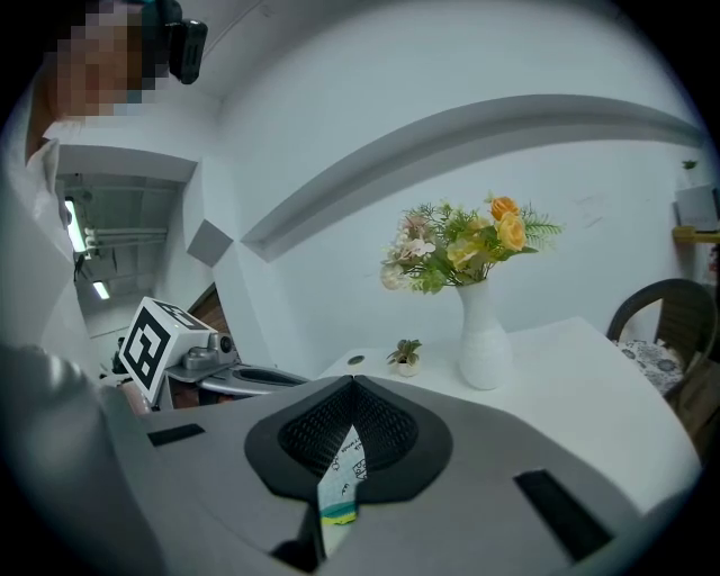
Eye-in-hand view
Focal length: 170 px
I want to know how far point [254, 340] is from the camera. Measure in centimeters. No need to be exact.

About 84 cm.

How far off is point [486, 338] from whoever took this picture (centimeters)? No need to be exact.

About 24 cm.

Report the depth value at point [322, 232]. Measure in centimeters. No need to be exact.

About 77 cm.

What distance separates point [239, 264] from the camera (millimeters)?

About 787 mm.

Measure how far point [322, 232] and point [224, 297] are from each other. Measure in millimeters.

About 749 mm.

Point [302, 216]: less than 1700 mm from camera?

Yes.

